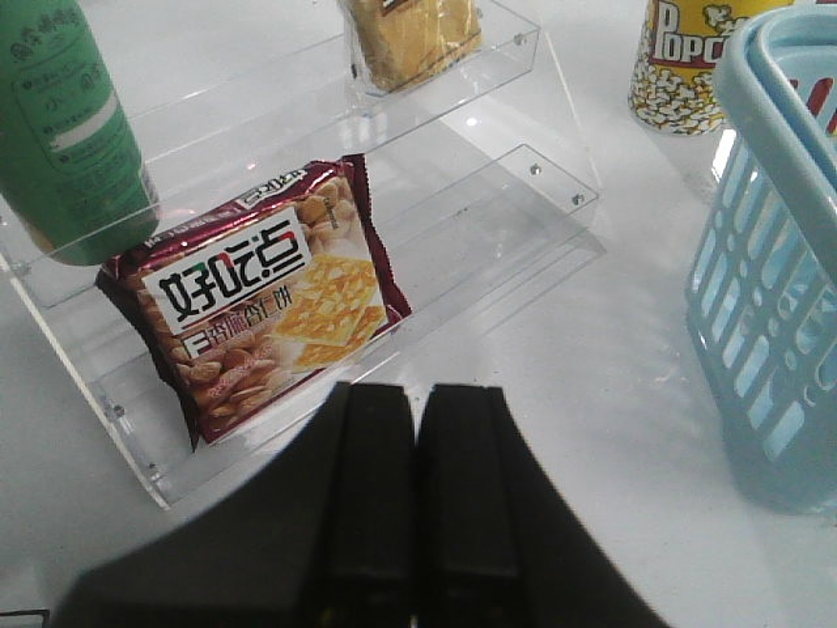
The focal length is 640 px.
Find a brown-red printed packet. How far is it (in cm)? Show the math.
Location: (254, 295)
Endpoints: (152, 356), (372, 223)
Size in the image = √((372 - 152)² + (356 - 223)²) = 257 px
Physical size ≈ 13.2 cm
Depth = focal length × physical size / size in the image = 640 × 13.2 / 257 = 32.9 cm
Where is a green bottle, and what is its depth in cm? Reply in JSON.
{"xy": [73, 179], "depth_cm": 28.7}
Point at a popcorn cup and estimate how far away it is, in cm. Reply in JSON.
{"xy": [684, 32], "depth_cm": 48.5}
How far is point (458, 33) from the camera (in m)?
0.410
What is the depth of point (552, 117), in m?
0.571
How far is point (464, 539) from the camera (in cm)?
7.5
